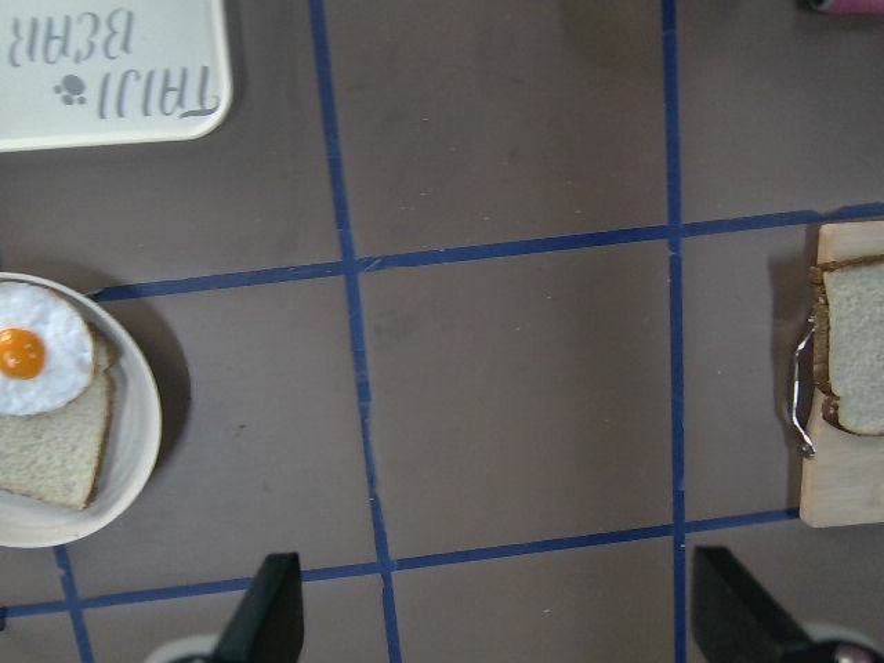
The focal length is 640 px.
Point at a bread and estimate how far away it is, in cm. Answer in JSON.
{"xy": [848, 307], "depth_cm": 46.0}
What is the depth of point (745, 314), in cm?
49.0
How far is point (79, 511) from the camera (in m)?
0.48
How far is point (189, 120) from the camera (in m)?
0.43
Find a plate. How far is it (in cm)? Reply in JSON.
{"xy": [32, 524], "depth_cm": 47.2}
